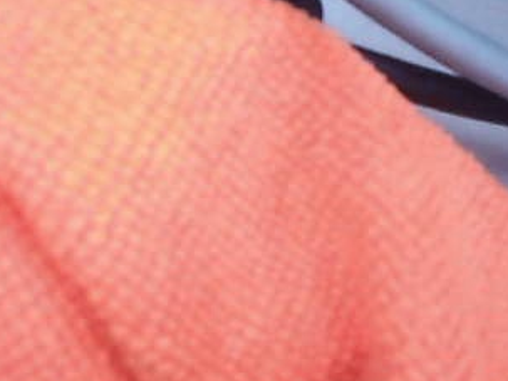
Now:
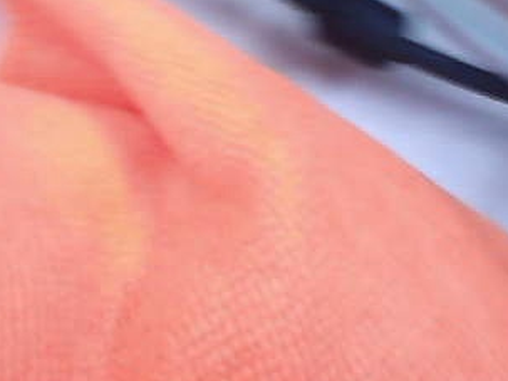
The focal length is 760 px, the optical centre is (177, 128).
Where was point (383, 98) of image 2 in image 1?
hidden
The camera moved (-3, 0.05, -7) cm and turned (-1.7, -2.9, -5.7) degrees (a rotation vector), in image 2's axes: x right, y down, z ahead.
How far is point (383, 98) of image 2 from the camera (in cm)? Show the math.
Match in image 1: hidden, so can't triangulate
Depth ≈ 20.1 cm
